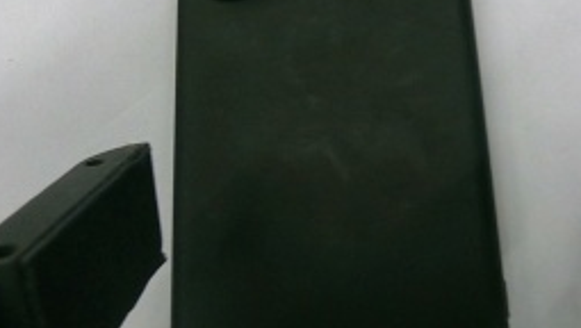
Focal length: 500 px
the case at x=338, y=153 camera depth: 4.9 in
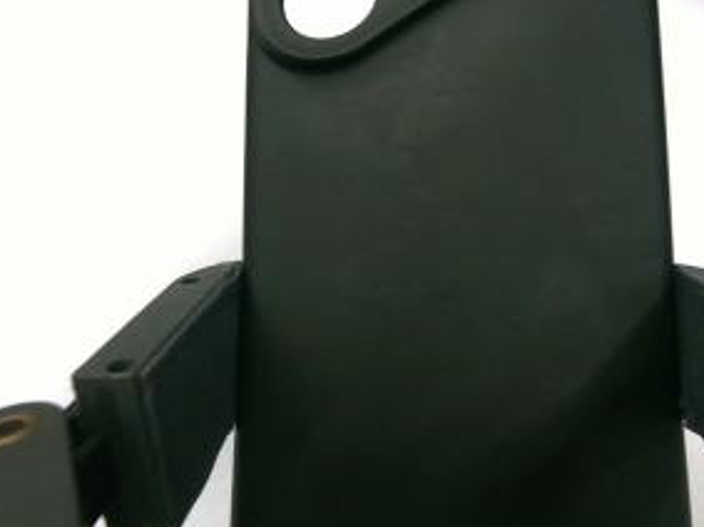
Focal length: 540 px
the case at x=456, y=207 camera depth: 3.5 in
